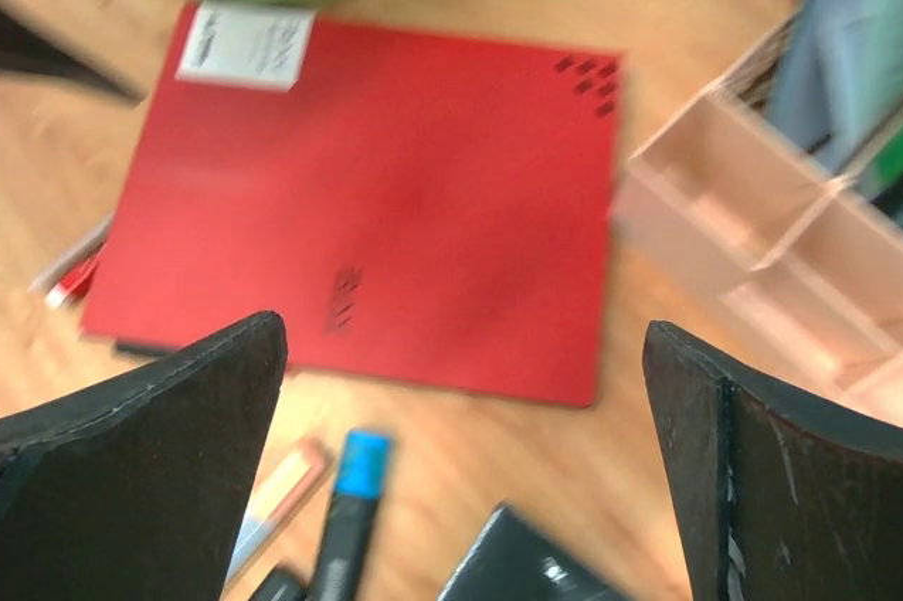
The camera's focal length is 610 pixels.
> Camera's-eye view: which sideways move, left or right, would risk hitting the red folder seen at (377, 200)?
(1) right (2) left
(2)
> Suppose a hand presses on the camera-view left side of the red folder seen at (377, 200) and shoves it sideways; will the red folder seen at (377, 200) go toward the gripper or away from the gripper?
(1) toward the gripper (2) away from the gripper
(1)
